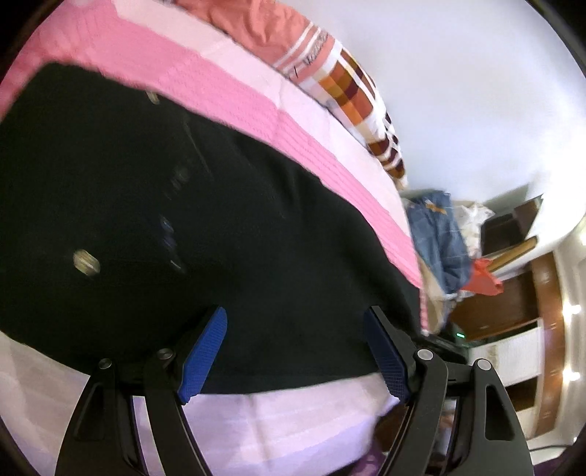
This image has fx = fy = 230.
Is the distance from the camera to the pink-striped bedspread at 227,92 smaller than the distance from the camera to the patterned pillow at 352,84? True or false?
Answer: True.
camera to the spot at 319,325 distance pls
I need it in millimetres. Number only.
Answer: 205
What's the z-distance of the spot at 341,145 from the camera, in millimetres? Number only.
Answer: 458
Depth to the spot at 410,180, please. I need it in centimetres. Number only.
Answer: 92.3
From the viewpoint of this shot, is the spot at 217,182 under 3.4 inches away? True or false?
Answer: False.
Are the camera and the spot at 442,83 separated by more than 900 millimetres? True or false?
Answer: False.
